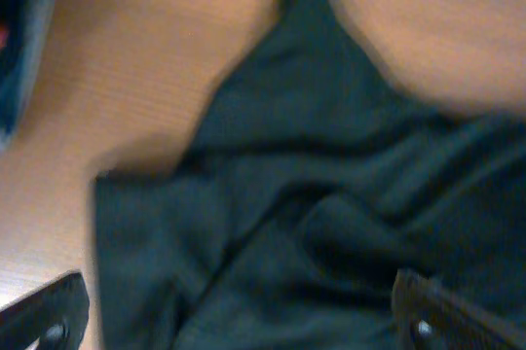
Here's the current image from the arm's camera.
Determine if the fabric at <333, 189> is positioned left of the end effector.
no
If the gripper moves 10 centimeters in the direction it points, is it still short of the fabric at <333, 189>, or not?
yes
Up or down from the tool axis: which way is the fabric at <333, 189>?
down
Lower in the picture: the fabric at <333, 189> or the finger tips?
the finger tips
